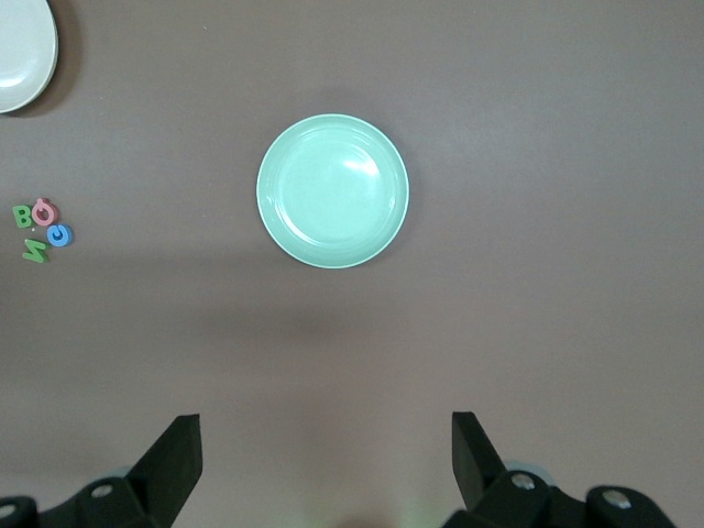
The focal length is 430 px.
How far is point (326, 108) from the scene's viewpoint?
1.827 feet

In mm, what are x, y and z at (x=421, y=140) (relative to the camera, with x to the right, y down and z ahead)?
(88, -164, 556)

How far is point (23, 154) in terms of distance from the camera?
1.940ft

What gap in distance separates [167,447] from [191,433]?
0.62 inches

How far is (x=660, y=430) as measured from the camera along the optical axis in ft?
1.994

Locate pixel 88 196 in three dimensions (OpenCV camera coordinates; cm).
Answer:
(-37.6, -9.8, 59.7)

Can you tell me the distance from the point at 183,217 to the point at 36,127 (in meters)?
0.236

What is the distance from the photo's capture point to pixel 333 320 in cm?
60.7

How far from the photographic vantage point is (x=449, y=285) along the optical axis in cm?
58.8

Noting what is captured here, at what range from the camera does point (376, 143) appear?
1.810 ft

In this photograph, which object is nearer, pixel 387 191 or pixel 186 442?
pixel 186 442

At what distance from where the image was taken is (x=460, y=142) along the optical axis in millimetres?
554

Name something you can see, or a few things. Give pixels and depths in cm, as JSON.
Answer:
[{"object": "cream-beige plate", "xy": [23, 56], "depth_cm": 55.9}, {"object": "mint green plate", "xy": [331, 190], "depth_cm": 57.2}]

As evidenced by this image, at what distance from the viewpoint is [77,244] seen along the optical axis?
61.1 centimetres

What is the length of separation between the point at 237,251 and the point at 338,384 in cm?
24.2

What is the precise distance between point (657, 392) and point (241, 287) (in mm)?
609

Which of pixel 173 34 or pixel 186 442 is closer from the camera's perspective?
pixel 186 442

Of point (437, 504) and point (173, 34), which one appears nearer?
point (173, 34)
